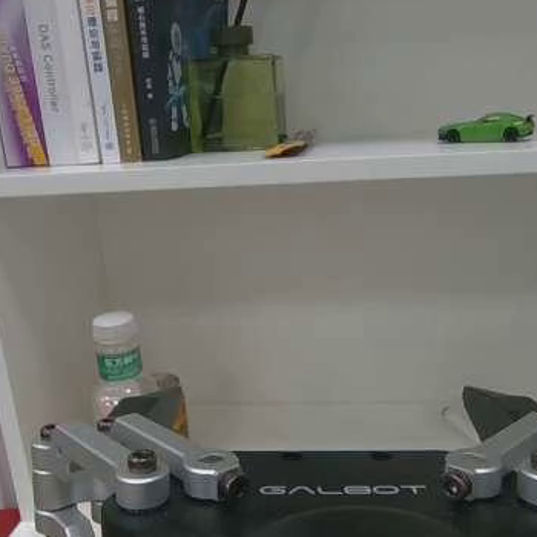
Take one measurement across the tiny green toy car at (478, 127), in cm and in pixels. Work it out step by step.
Actual span: about 7.6 cm
Edge pixels: (442, 127), (533, 127)
Span in pixels = 533 - 442 = 91 px
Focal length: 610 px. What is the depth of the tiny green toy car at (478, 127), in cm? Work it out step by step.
Depth = focal length * actual span / span in pixels = 610 * 7.6 / 91 = 50.9 cm
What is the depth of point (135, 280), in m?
0.78
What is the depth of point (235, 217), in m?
0.74
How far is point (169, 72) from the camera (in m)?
0.54
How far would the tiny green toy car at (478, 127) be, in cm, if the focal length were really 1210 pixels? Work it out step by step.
Depth = focal length * actual span / span in pixels = 1210 * 7.6 / 91 = 101.1 cm
